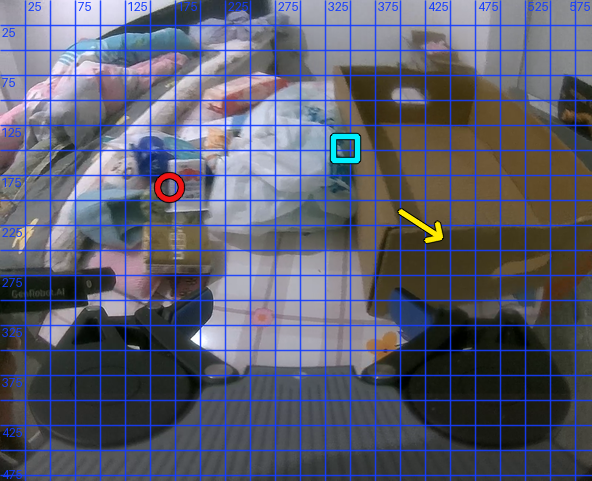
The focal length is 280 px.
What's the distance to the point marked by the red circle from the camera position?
around 319 mm
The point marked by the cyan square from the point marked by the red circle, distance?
around 219 mm
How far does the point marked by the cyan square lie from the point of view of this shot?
around 269 mm
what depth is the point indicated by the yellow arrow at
around 162 mm
